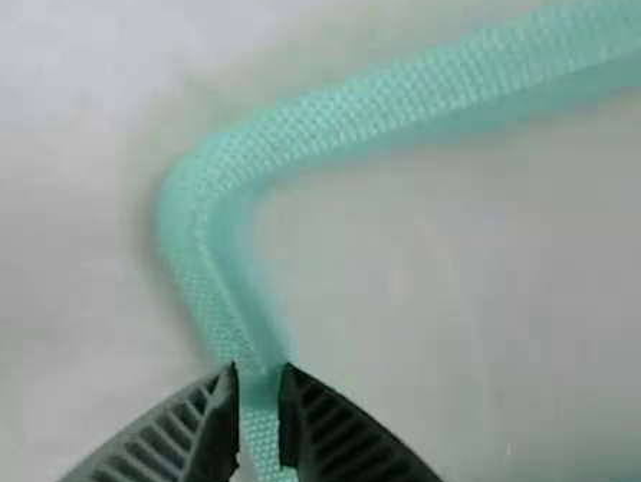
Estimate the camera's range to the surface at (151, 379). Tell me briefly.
Maybe 0.148 meters.
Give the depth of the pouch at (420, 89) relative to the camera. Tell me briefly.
Roughly 0.125 meters from the viewpoint.
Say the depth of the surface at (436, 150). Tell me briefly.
I'd estimate 0.131 meters.
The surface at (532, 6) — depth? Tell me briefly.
Roughly 0.125 meters.
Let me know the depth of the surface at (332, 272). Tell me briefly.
0.141 meters.
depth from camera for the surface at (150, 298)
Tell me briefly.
The camera is 0.143 meters from the surface at (150, 298).
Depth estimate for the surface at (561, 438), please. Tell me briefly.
It's roughly 0.153 meters from the lens.
